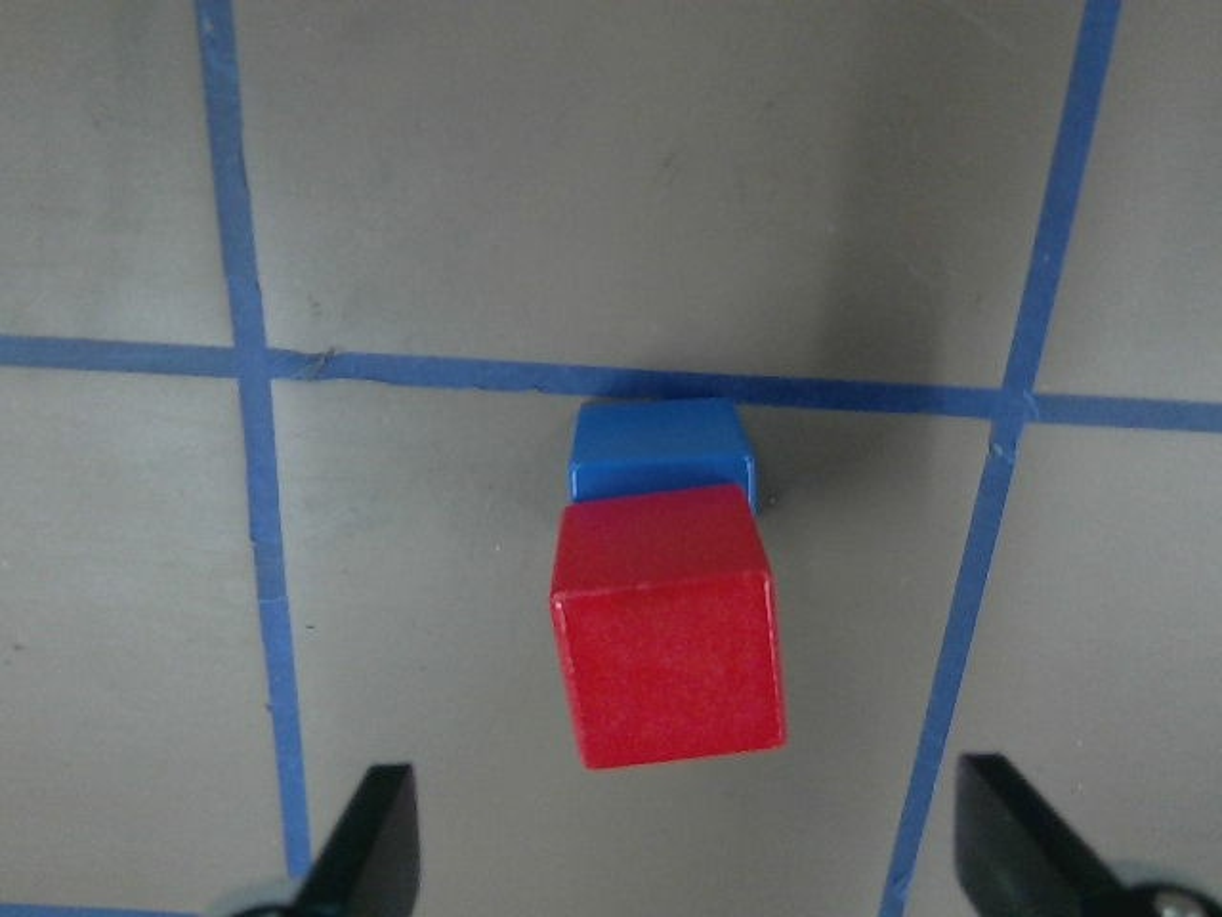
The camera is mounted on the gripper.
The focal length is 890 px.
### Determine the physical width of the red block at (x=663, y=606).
around 0.048 m

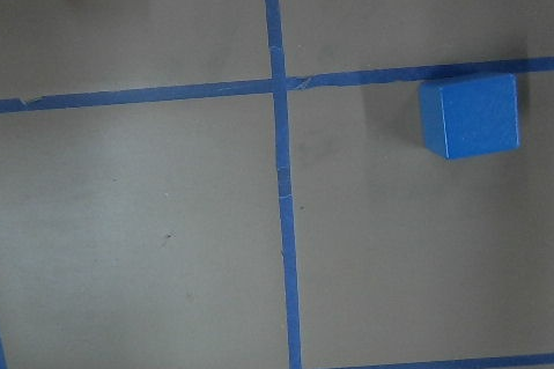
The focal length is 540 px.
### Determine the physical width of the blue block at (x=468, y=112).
around 0.060 m

